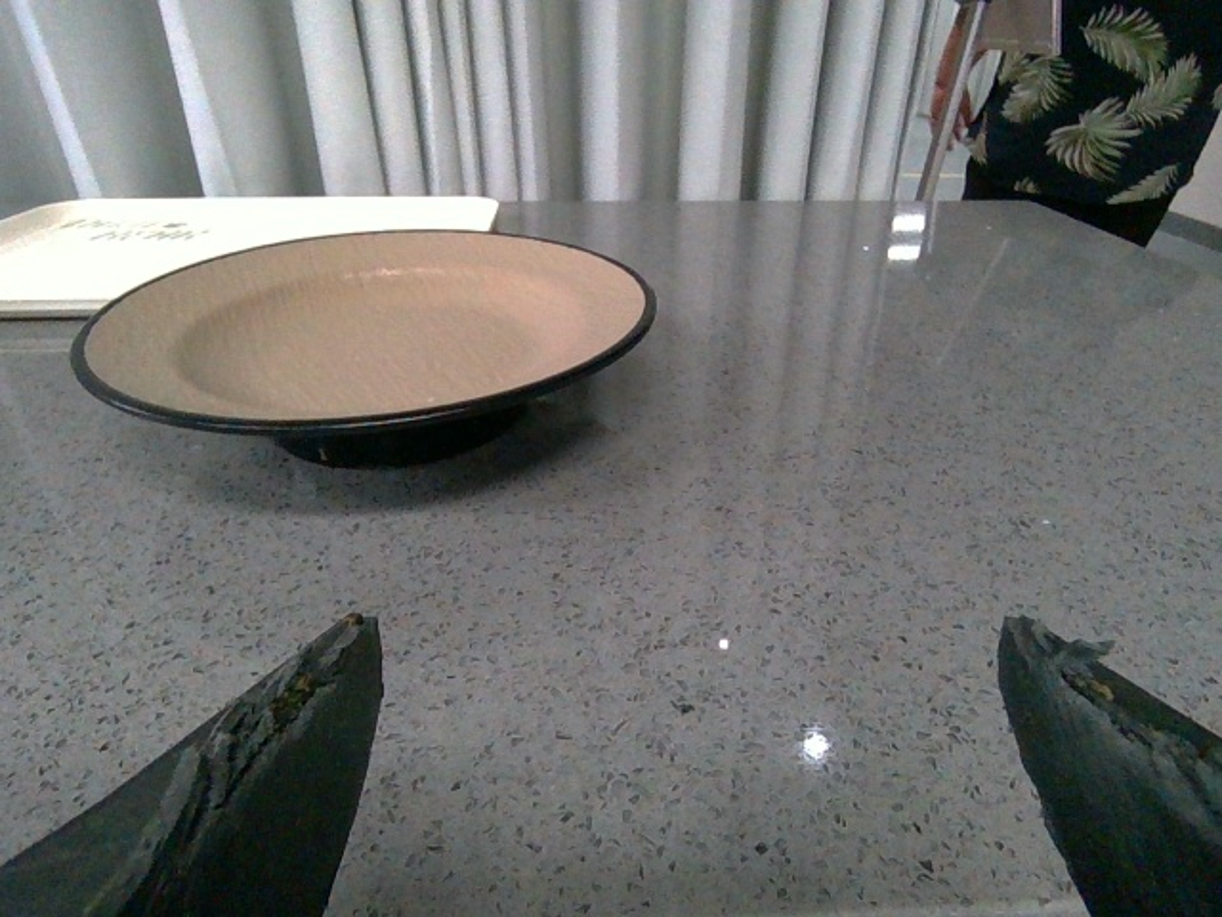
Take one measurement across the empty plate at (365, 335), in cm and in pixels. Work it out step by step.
Actual span: about 20.4 cm
Edges: (71, 349), (632, 349)
Span in the image = 632 - 71 = 561 px
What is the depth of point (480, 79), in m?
0.67
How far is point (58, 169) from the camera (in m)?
0.71
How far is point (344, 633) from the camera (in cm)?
9.3
